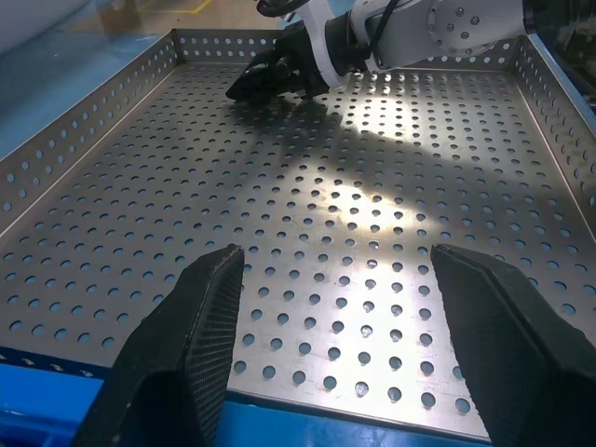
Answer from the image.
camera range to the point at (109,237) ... 25.3cm.
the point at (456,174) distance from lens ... 27.7cm.
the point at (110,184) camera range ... 29.7cm.
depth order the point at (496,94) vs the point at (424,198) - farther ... The point at (496,94).
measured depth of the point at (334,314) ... 20.0cm.
